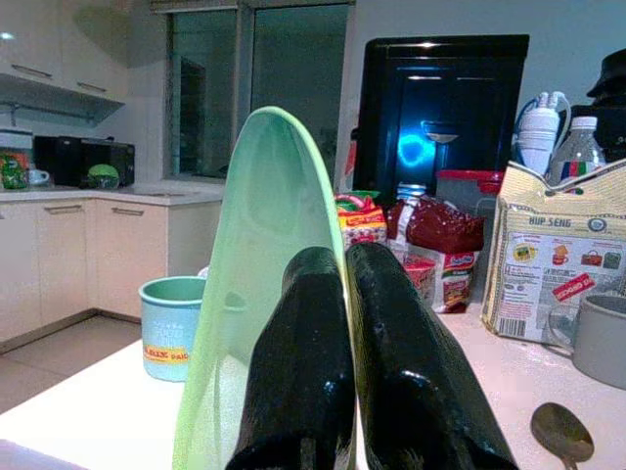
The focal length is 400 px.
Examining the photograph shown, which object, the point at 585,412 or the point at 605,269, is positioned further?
the point at 605,269

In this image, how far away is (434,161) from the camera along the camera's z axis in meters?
0.736

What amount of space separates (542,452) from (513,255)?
258 mm

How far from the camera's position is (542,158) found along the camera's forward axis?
0.696 metres

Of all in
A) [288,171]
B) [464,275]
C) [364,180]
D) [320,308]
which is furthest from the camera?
[364,180]

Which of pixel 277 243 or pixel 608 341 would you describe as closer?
pixel 277 243

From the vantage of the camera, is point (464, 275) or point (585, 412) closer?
point (585, 412)

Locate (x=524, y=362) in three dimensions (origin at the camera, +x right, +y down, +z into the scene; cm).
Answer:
(24.5, 15.2, 45.0)

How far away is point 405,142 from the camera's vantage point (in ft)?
2.481

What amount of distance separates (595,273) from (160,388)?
0.492 meters

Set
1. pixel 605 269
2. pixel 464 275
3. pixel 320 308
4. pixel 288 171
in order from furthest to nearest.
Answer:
pixel 464 275 > pixel 605 269 > pixel 288 171 > pixel 320 308

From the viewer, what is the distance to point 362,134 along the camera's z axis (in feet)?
2.578

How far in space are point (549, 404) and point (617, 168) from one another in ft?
1.008

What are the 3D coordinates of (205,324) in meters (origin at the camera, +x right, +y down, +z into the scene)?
(-0.062, 0.055, 0.229)

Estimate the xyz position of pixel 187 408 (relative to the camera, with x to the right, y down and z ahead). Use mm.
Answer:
(-71, 101, 223)

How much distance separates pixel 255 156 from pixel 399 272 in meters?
0.127

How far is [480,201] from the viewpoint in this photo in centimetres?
62.7

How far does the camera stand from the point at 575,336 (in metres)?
0.457

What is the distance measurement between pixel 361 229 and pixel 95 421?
44.5 centimetres

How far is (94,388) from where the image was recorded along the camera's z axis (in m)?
0.335

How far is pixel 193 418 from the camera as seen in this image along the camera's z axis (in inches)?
8.58

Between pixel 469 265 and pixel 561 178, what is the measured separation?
0.562 feet

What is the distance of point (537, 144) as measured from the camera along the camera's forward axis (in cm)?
69.2
